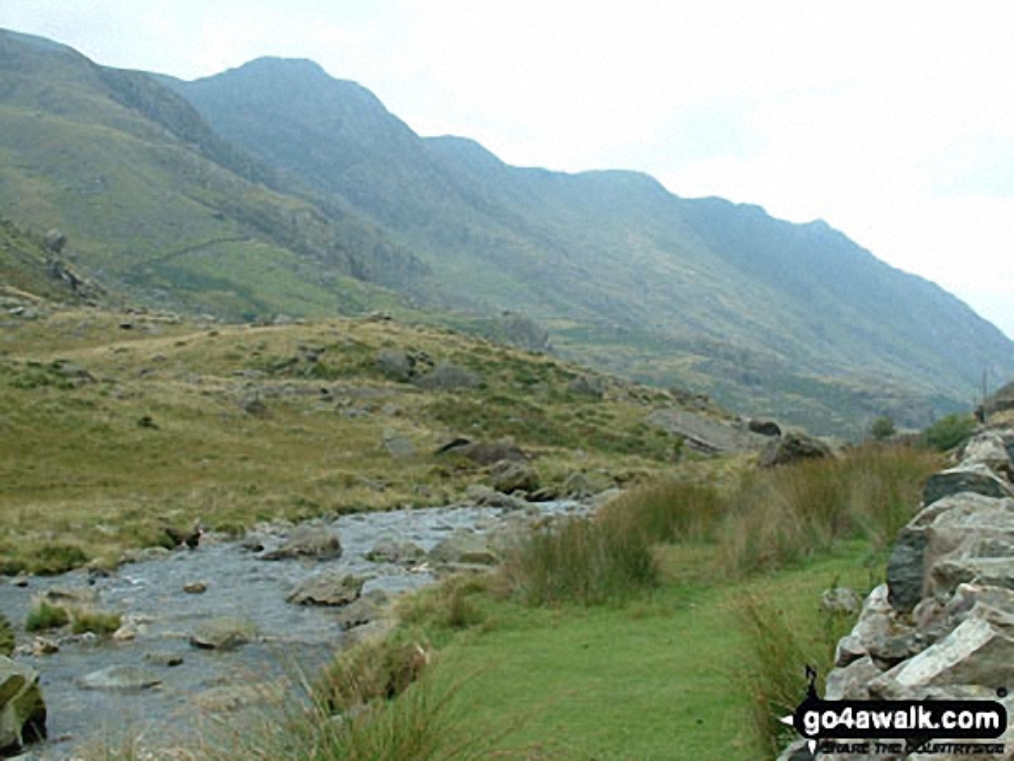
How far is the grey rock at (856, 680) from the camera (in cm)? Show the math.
Edge pixels: (827, 674), (881, 673)
True size ≈ 27.1 cm
Size in pixels = sqrt((881 - 827)^2 + (674 - 673)^2) = 54 px
Focal length ≈ 1020 px
Distance from the camera = focal length * true size / size in pixels = 1020 * 27.1 / 54 = 511.9 cm
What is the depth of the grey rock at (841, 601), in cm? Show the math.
Edge pixels: (820, 596), (861, 602)
True size ≈ 33.6 cm
Size in pixels = sqrt((861 - 820)^2 + (602 - 596)^2) = 41 px
Distance from the camera = focal length * true size / size in pixels = 1020 * 33.6 / 41 = 835.9 cm
